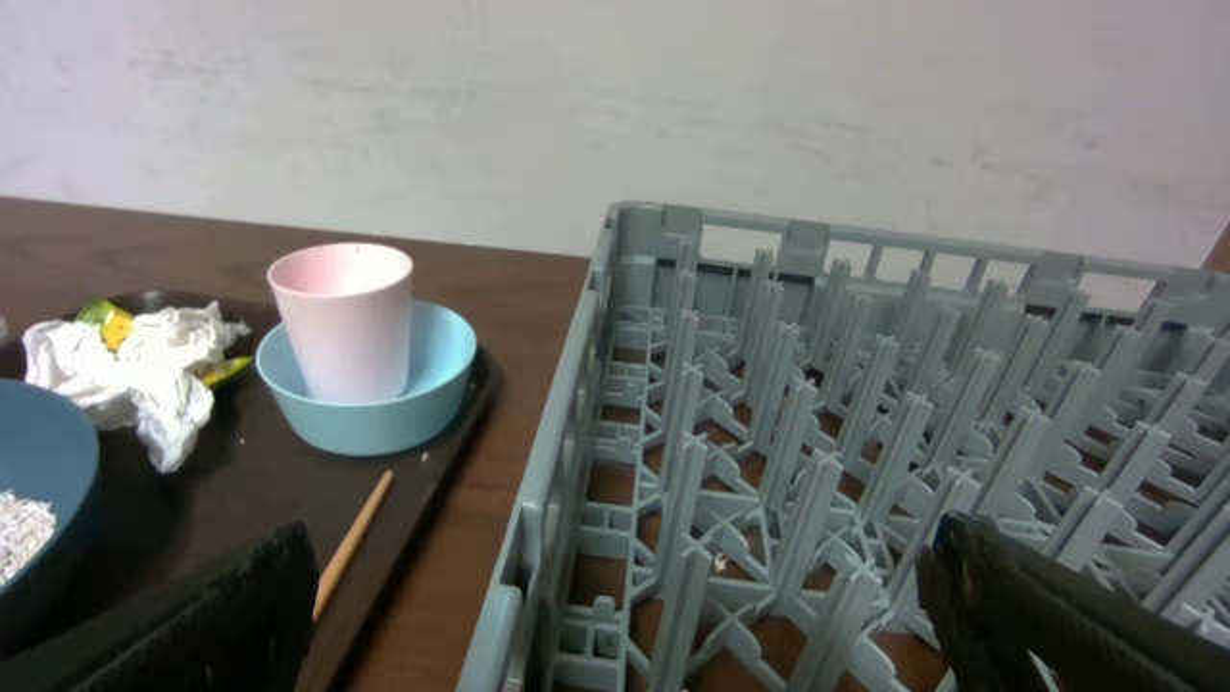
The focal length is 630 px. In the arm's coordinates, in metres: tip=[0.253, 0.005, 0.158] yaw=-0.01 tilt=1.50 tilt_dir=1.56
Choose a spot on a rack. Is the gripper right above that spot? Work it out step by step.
Rack: at (827, 462)
Where the gripper would land: below the picture
Offset right in the picture ≈ 0.088 m
Offset up in the picture ≈ 0.122 m
Picture right, in the arm's axes = (cos(yaw), sin(yaw)) = (cos(-0.01), sin(-0.01)) = (1.000, -0.010)
Picture up, in the arm's axes = (-sin(yaw), cos(yaw)) = (0.010, 1.000)
Move = offset right × picture right + offset up × picture up = 0.088 × (1.000, -0.010) + 0.122 × (0.010, 1.000) = (0.089, 0.121) m
Target = tip + move = (0.253, 0.005) + (0.089, 0.121) = (0.342, 0.126) m
Length of the move = √(0.089² + 0.121²) = 0.150 m
Lined up (within 0.02 m)? 0.150 ≥ 0.02, so no
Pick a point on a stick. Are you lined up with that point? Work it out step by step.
Stick: at (354, 544)
Where the gripper would land: below the picture
Offset right in the picture ≈ -0.109 m
Offset up in the picture ≈ 0.139 m
Picture right, in the arm's axes = (cos(yaw), sin(yaw)) = (cos(-0.01), sin(-0.01)) = (1.000, -0.010)
Picture up, in the arm's axes = (-sin(yaw), cos(yaw)) = (0.010, 1.000)
Move = offset right × picture right + offset up × picture up = -0.109 × (1.000, -0.010) + 0.139 × (0.010, 1.000) = (-0.108, 0.140) m
Target = tip + move = (0.253, 0.005) + (-0.108, 0.140) = (0.145, 0.145) m
Length of the move = √((-0.108)² + 0.140²) = 0.177 m
Lined up (within 0.02 m)? 0.177 ≥ 0.02, so no
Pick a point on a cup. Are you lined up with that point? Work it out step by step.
Cup: at (344, 316)
Where the gripper would land: below the picture
Offset right in the picture ≈ -0.132 m
Offset up in the picture ≈ 0.217 m
Picture right, in the arm's axes = (cos(yaw), sin(yaw)) = (cos(-0.01), sin(-0.01)) = (1.000, -0.010)
Picture up, in the arm's axes = (-sin(yaw), cos(yaw)) = (0.010, 1.000)
Move = offset right × picture right + offset up × picture up = -0.132 × (1.000, -0.010) + 0.217 × (0.010, 1.000) = (-0.130, 0.218) m
Target = tip + move = (0.253, 0.005) + (-0.130, 0.218) = (0.123, 0.223) m
Length of the move = √((-0.130)² + 0.218²) = 0.254 m
Lined up (within 0.02 m)? 0.254 ≥ 0.02, so no
